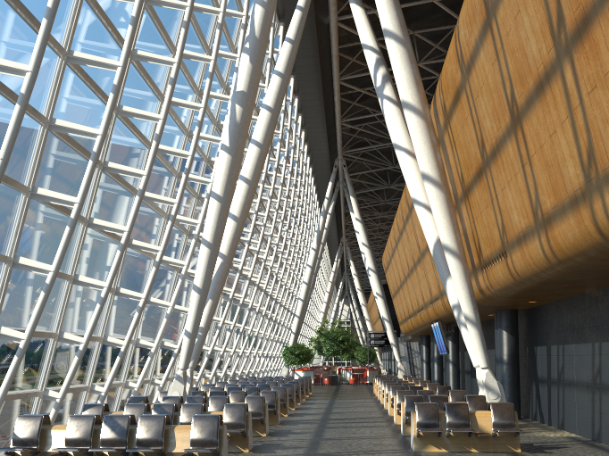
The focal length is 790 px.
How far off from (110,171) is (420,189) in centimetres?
925

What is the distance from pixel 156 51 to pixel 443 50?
85.9 feet

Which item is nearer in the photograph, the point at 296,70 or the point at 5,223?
the point at 5,223

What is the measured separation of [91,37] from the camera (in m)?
13.5

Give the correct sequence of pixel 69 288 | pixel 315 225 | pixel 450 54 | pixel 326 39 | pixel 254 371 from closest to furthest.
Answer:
pixel 69 288 → pixel 450 54 → pixel 326 39 → pixel 254 371 → pixel 315 225

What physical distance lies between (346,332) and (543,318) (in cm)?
3170

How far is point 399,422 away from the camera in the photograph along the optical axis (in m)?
20.0

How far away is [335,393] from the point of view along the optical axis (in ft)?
126

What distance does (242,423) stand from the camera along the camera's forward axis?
1413cm

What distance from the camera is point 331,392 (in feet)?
130

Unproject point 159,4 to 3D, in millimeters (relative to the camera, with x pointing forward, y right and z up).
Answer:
(15489, -2798, 4283)

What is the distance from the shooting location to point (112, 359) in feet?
60.5

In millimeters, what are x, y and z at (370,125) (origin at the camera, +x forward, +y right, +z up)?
(51022, 4132, 6449)

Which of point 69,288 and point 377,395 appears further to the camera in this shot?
point 377,395

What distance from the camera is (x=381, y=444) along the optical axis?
15202mm

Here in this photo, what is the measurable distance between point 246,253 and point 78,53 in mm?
16202

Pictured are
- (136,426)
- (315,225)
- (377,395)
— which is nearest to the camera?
(136,426)

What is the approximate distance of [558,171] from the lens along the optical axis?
11016mm

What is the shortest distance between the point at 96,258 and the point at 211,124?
8187 mm

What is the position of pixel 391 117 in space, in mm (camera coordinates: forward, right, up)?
(22185, 2382, 3017)

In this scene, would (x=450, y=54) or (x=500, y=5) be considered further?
(x=450, y=54)

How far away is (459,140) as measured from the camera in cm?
1693

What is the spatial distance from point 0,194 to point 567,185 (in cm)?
797
